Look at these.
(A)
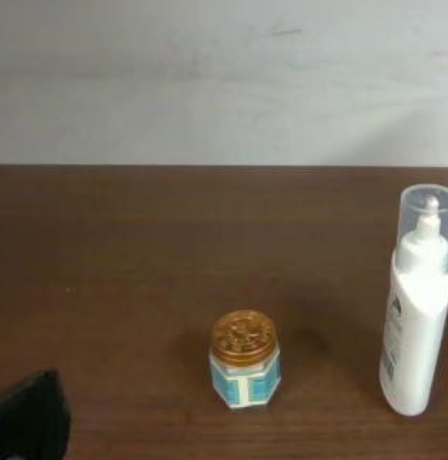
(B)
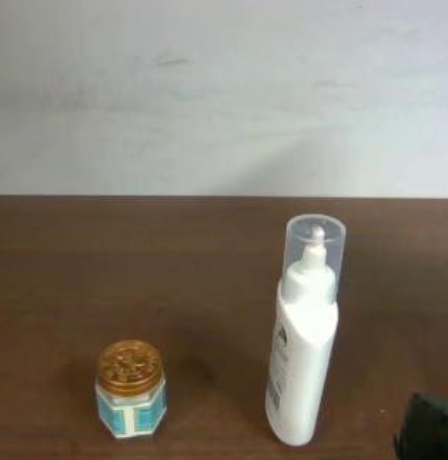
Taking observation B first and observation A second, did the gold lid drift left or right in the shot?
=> right
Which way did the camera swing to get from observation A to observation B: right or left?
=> right
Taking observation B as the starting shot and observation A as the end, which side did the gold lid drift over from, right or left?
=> left
